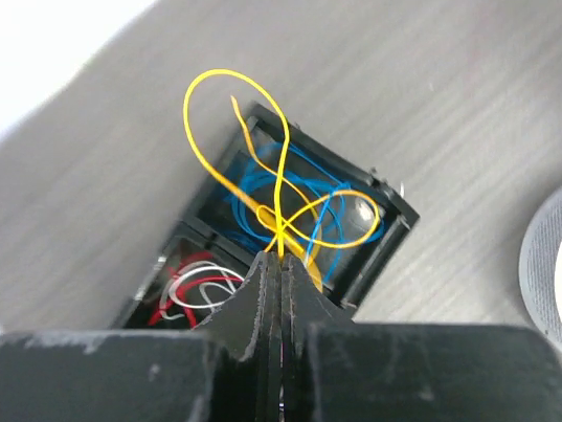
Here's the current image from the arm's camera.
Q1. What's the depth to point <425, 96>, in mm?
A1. 408 millimetres

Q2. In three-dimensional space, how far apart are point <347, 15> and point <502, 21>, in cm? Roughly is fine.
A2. 15 centimetres

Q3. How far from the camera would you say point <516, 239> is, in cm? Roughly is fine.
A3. 40 centimetres

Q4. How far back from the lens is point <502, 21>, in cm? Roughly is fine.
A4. 40 centimetres

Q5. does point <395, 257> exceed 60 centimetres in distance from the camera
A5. no

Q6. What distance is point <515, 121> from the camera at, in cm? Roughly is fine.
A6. 40 centimetres

